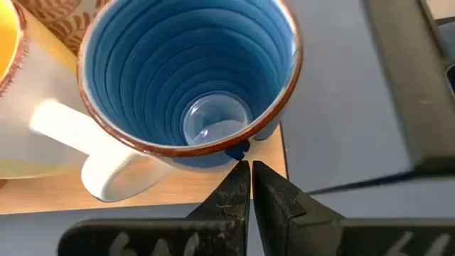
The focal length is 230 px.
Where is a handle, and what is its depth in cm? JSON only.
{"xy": [122, 171], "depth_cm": 10.3}
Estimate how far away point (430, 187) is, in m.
0.194
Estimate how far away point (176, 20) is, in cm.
10.9
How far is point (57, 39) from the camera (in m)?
0.126
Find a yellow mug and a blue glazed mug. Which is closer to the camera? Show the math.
Yellow mug: pixel (38, 61), depth ≈ 9.9 cm
Blue glazed mug: pixel (190, 67), depth ≈ 13.5 cm
Depths: 9.9 < 13.5
Closer to the camera: yellow mug
